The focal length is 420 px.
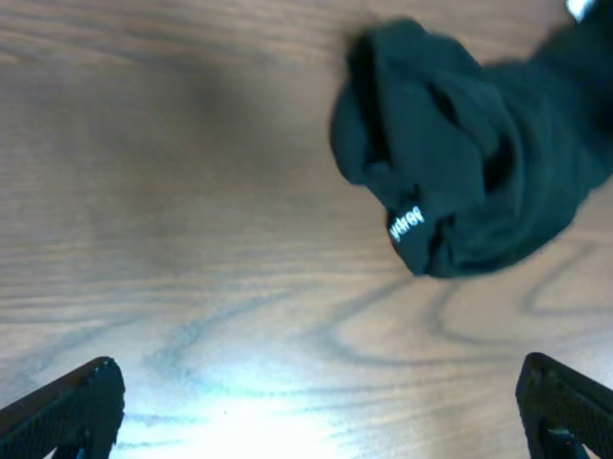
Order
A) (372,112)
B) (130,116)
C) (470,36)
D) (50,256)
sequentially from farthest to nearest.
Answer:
(470,36)
(372,112)
(130,116)
(50,256)

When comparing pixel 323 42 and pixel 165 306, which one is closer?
pixel 165 306

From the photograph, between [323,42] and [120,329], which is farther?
[323,42]

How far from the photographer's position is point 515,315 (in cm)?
36.3

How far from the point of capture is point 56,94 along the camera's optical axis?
286 millimetres

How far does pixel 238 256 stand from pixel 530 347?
0.269 metres

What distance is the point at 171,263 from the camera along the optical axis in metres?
0.292

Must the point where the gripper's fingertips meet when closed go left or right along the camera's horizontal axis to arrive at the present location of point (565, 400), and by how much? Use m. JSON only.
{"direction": "right", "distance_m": 0.050}

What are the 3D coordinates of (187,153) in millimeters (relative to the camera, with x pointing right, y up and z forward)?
(-87, 56, 305)

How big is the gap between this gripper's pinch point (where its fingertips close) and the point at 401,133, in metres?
0.211

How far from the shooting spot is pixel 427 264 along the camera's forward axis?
0.331 m

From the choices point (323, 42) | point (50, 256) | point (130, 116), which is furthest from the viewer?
point (323, 42)

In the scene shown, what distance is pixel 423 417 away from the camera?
0.327m

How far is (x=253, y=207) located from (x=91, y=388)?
0.769 feet

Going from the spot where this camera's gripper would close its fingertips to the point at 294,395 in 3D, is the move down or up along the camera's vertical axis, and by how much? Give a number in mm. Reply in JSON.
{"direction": "down", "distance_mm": 88}

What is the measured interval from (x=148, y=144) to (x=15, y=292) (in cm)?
12.9

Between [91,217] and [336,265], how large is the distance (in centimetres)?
17.9

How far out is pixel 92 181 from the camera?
285 mm

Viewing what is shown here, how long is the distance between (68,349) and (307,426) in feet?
0.563

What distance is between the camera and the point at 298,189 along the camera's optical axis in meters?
0.325

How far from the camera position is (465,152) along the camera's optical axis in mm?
266

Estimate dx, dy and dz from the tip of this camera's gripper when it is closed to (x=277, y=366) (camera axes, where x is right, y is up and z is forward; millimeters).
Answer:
(-21, -66, 207)

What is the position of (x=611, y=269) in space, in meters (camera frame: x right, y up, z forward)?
(0.300, -0.040, 0.400)

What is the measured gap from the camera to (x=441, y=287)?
1.139 ft

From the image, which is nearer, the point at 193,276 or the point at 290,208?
the point at 193,276

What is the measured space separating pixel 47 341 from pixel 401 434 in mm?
261

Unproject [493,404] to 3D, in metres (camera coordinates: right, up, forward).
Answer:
(0.158, -0.148, 0.345)
